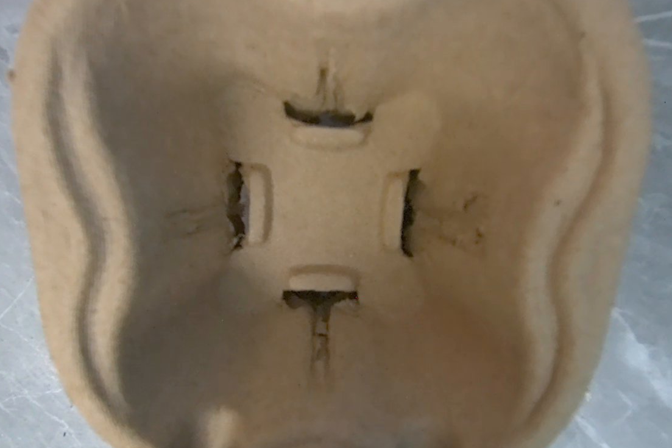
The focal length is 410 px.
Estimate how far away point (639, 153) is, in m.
0.065
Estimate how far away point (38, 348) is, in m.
0.147
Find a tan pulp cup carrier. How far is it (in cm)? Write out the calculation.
Position in the image: (218, 46)
Edges: (36, 270), (618, 270)
Apparent span = 618 - 36 = 582 px
True span ~ 10.0 cm
Depth = focal length * true span / apparent span = 410 * 10.0 / 582 = 7.0 cm
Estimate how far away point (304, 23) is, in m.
0.068
